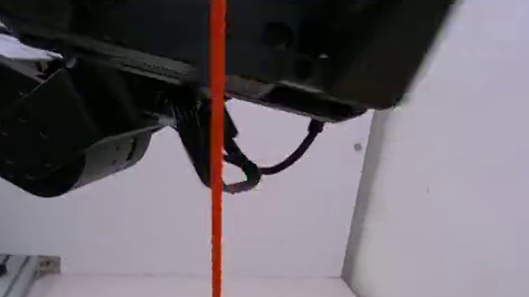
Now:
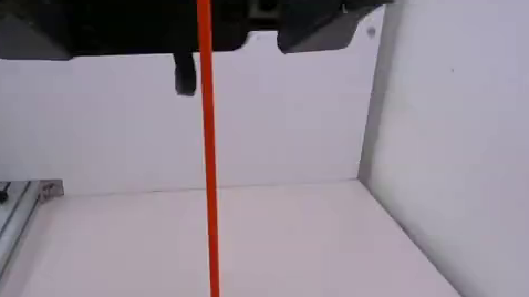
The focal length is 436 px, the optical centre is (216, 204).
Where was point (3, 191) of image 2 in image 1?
[2, 264]
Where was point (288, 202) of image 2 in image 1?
[276, 296]
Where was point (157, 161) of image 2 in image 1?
[155, 247]
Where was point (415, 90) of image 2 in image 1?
[396, 202]
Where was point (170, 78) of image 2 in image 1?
[177, 172]
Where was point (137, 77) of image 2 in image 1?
[147, 168]
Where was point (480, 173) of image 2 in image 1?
[456, 284]
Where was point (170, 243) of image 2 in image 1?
out of view
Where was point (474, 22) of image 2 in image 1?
[447, 152]
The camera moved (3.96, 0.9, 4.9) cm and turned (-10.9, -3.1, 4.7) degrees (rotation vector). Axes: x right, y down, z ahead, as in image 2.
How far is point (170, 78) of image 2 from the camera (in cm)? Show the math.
Same point in image 1: (177, 172)
Lens distortion: small
Corrected for the turn = (177, 172) rotated by (10.9, 3.1, -4.7) degrees = (194, 89)
Disparity in x = 194 − 170 = 24 px
Pixels from centre = 194 − 216 = -22 px
Depth = (focal length × move right − pixels from centre × move ahead) / disparity = (436 × 3.96 − (-22) × 4.9) / 24 = (1726.56 − (-107.8)) / 24 = 1834.36 / 24 = 76.4 cm
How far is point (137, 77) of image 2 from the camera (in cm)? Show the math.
Same point in image 1: (147, 168)
Lens distortion: small
Corrected for the turn = (147, 168) rotated by (10.9, 3.1, -4.7) degrees = (163, 88)
Disparity in x = 163 − 137 = 26 px
Pixels from centre = 163 − 216 = -53 px
Depth = (focal length × move right − pixels from centre × move ahead) / disparity = (436 × 3.96 − (-53) × 4.9) / 26 = (1726.56 − (-259.7)) / 26 = 1986.26 / 26 = 76.4 cm
